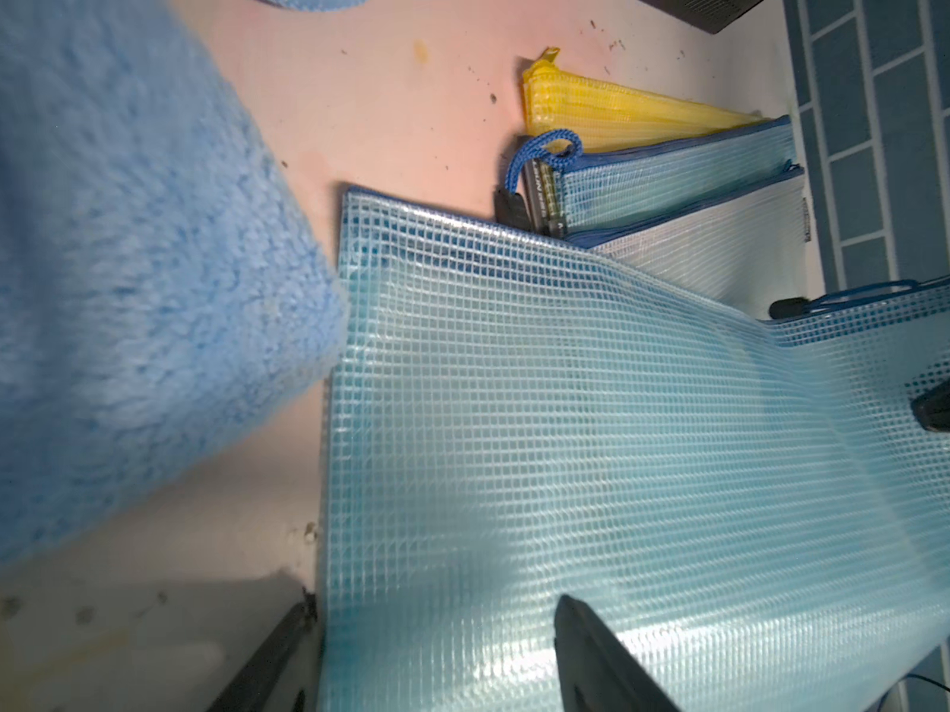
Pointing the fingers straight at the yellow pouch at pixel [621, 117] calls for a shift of 3.4 inches to the right and 4.2 inches up.
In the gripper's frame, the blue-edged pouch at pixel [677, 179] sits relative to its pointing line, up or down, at 3.2 inches up.
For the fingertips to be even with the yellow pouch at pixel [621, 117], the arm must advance 6.3 inches.
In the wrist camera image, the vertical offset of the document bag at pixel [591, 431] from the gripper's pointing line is 0.4 inches up.
